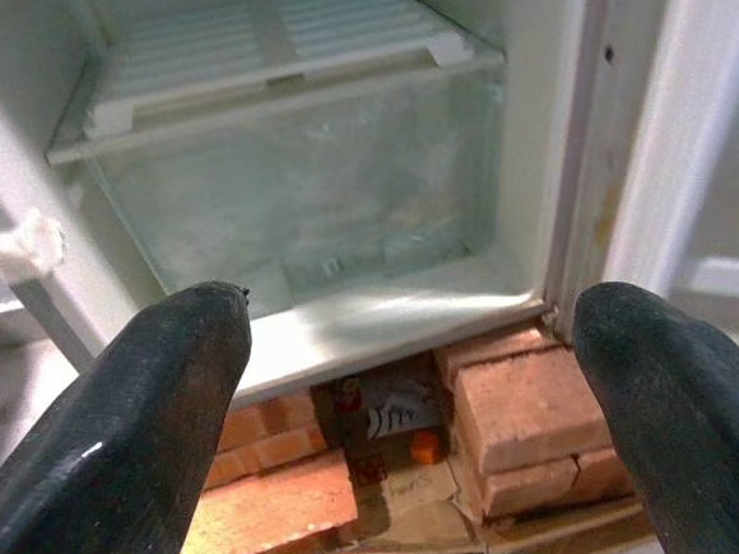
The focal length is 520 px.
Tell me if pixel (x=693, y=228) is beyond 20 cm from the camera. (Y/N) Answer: Y
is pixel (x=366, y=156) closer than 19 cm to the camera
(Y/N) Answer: N
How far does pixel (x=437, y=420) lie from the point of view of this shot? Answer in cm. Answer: I'd estimate 71 cm.
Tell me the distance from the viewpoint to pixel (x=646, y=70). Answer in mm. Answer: I'd say 319 mm.
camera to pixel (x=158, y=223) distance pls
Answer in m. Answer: Roughly 0.46 m.
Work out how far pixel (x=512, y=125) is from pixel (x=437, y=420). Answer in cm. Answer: Around 41 cm.
